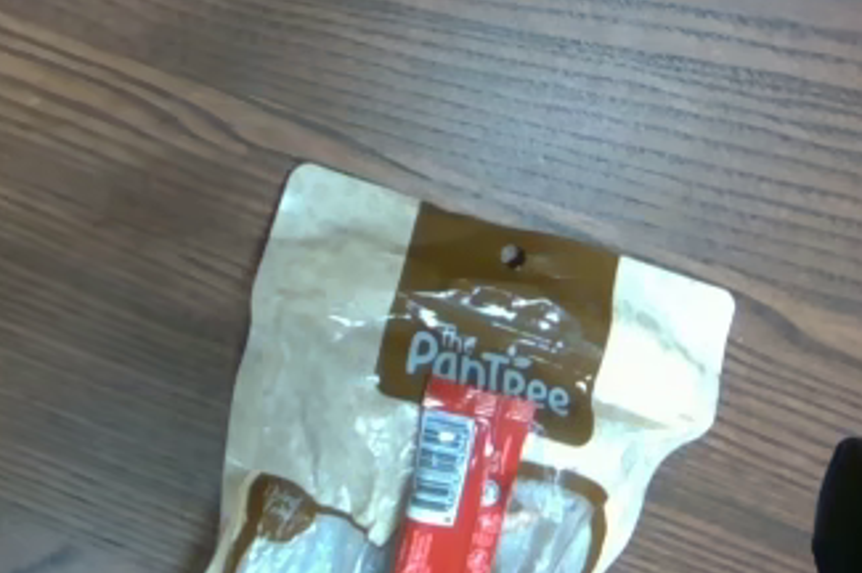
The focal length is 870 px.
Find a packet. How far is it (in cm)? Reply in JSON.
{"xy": [415, 293], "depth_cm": 27.0}
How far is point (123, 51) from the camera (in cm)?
28.7
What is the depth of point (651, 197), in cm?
28.8
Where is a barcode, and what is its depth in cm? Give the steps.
Pixel: (444, 431)
Endpoints: (432, 524), (450, 414)
Size in the image = √((450 − 432)² + (524 − 414)²) = 111 px
Physical size ≈ 3.3 cm
Depth = focal length × physical size ÷ size in the image = 870 × 3.3 ÷ 111 = 25.9 cm
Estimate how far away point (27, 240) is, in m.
0.289
